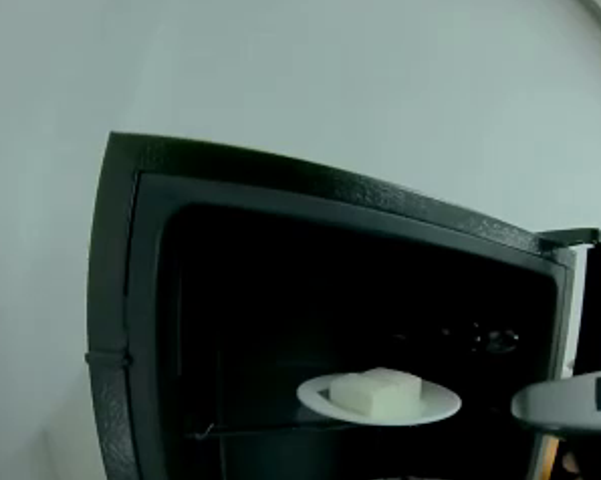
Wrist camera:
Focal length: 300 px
Which is closer to the camera if you compare the spot at pixel <267, 160> and the spot at pixel <438, 180>?
Answer:
spot at pixel <267, 160>
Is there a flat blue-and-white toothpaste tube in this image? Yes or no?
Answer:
No
Now determine: the spot at pixel <503, 236> or the spot at pixel <321, 152>, which is farther from the camera?
Answer:
spot at pixel <321, 152>
Point to the white plate. (Use "none" if it's out of view.)
Answer:
<434, 408>
